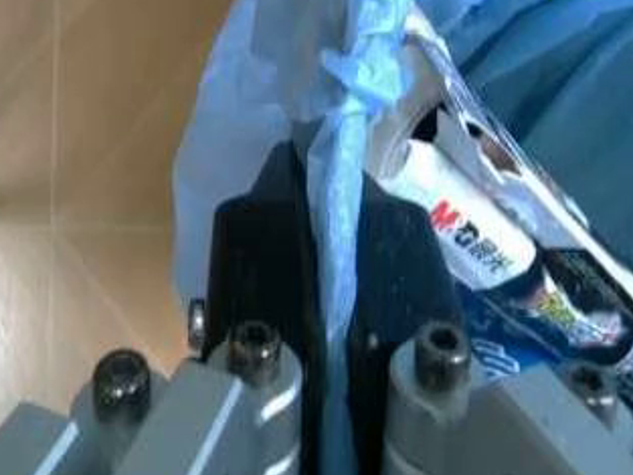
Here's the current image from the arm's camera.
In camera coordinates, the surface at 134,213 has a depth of 83.3 centimetres.
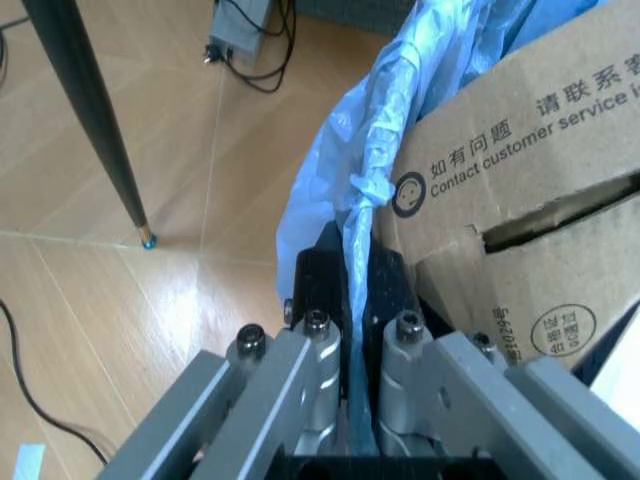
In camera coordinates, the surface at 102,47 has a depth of 88.1 centimetres.
